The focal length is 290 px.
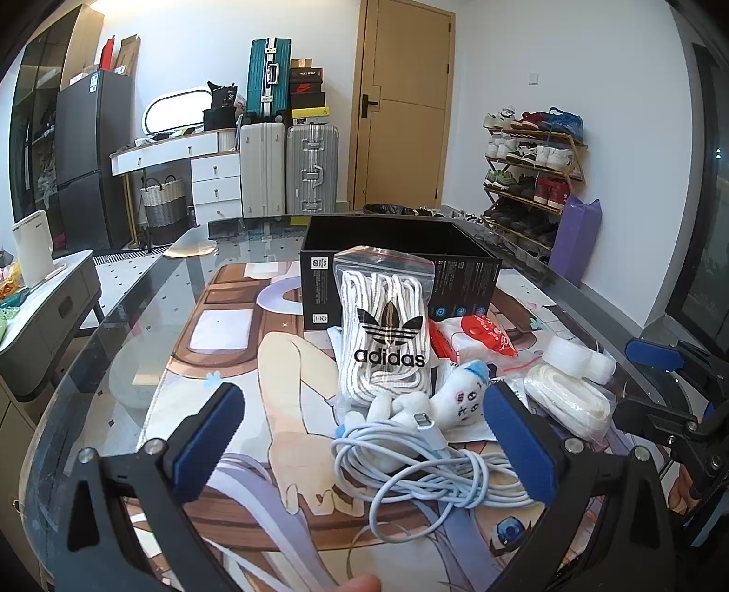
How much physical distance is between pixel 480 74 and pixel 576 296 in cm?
236.9

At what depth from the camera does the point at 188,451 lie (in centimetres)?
6.1

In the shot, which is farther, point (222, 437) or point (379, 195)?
point (379, 195)

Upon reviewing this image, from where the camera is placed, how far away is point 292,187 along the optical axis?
1.775 metres

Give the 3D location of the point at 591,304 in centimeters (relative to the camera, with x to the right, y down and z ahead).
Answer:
(36.2, 1.1, 35.0)

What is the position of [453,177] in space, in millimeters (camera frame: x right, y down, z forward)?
(829, -1113, 2429)

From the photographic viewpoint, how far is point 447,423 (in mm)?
142

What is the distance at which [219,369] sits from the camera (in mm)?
195

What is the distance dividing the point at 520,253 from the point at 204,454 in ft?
1.970

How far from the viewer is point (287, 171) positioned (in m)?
1.719

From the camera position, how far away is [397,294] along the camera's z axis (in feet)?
0.653

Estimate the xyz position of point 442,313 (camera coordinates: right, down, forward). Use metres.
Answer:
(0.072, 0.016, 0.256)

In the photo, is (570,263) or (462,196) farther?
(462,196)

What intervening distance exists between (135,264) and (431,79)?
2774mm

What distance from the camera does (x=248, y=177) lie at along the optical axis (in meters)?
1.647

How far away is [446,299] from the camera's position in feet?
0.816

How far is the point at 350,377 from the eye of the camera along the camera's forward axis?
165 millimetres

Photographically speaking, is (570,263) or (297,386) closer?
(297,386)

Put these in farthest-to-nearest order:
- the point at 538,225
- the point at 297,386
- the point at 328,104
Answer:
the point at 328,104
the point at 538,225
the point at 297,386

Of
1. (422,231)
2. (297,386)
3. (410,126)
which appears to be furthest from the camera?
(410,126)

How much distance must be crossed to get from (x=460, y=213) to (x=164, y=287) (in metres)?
2.335

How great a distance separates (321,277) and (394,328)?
0.075 meters

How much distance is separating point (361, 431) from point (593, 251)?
1.712 m
